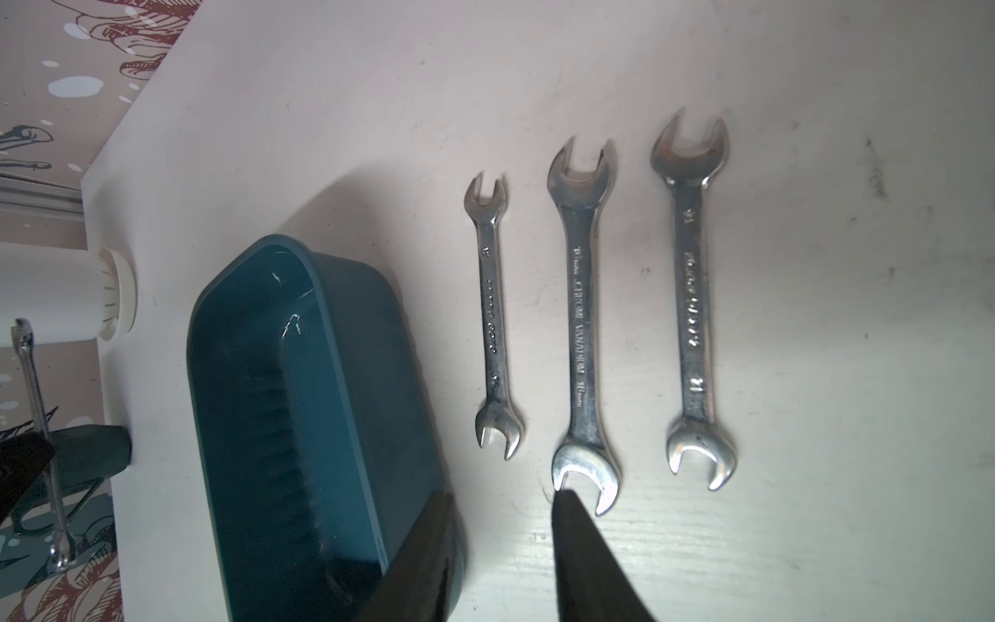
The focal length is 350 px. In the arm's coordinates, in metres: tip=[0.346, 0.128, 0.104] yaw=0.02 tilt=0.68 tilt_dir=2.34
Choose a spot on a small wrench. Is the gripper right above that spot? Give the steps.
Small wrench: pixel (495, 418)
Spot straight below the gripper: (586, 420)
Gap right in the picture ≈ -0.052 m
Gap up in the picture ≈ -0.007 m
Picture right, in the arm's axes = (cos(yaw), sin(yaw)) = (cos(0.02), sin(0.02)) = (1.000, 0.020)
Picture up, in the arm's axes = (-sin(yaw), cos(yaw)) = (-0.020, 1.000)
Move = gap right × picture right + gap up × picture up = -0.052 × (1.000, 0.020) + (-0.007) × (-0.020, 1.000) = (-0.052, -0.008) m
Goal = tip + move = (0.346, 0.128) + (-0.052, -0.008) = (0.294, 0.120) m
Length of the move = √((-0.052)² + (-0.008)²) = 0.053 m
Lined up (within 0.02 m)? 0.053 ≥ 0.02, so no
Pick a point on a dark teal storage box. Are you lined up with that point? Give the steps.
Dark teal storage box: pixel (323, 471)
Spot straight below the gripper: (586, 420)
Gap right in the picture ≈ -0.200 m
Gap up in the picture ≈ -0.065 m
Picture right, in the arm's axes = (cos(yaw), sin(yaw)) = (cos(0.02), sin(0.02)) = (1.000, 0.020)
Picture up, in the arm's axes = (-sin(yaw), cos(yaw)) = (-0.020, 1.000)
Move = gap right × picture right + gap up × picture up = -0.200 × (1.000, 0.020) + (-0.065) × (-0.020, 1.000) = (-0.199, -0.069) m
Goal = tip + move = (0.346, 0.128) + (-0.199, -0.069) = (0.147, 0.059) m
Length of the move = √((-0.199)² + (-0.069)²) = 0.211 m
Lined up (within 0.02 m)? 0.211 ≥ 0.02, so no
